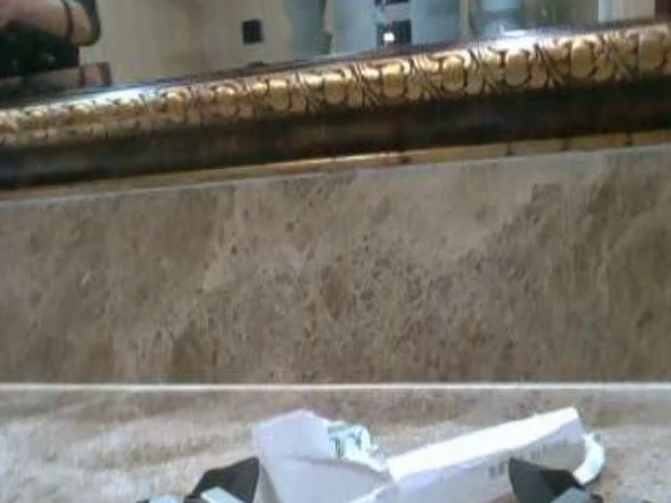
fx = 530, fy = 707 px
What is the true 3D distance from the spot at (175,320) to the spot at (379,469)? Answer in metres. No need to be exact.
about 0.26 m
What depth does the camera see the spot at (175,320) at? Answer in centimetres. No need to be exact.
about 43 cm
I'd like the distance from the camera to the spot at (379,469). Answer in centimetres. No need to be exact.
about 21 cm
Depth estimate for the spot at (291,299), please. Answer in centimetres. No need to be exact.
about 40 cm
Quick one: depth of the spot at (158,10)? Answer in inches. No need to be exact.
about 98 in
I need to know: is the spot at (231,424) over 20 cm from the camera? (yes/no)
yes
